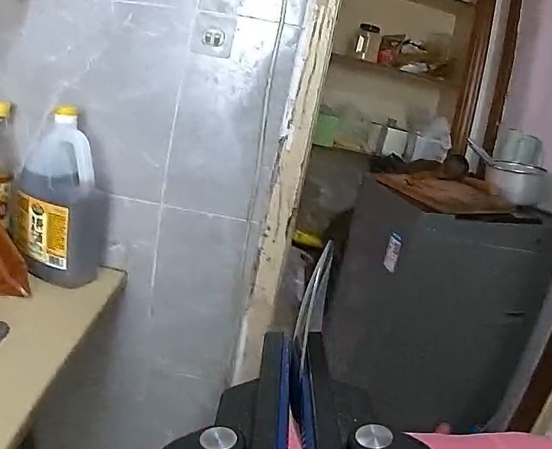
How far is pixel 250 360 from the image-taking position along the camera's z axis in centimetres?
79.9

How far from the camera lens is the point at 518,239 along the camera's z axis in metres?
1.148

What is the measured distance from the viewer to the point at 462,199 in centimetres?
119.9

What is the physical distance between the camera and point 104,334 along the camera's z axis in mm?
769

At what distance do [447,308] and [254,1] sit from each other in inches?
36.11

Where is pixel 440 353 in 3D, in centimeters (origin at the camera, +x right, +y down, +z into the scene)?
(45.6, 36.2, 122.2)

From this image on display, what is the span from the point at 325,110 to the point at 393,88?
0.365 m

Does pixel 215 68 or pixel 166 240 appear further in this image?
pixel 166 240

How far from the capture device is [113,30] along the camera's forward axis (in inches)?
24.99

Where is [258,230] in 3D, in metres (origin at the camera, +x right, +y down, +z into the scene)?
(-0.028, 0.010, 0.731)

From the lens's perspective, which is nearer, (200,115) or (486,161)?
(200,115)

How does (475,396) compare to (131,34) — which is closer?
(131,34)

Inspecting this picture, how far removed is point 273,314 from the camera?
0.783 meters

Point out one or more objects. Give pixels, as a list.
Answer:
- thin metal utensil [310,295]

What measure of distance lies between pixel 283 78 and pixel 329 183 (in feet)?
4.482

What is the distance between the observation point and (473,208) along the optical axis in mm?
1155

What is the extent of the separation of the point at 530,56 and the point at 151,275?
5.105ft

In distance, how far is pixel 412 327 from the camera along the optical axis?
46.97 inches
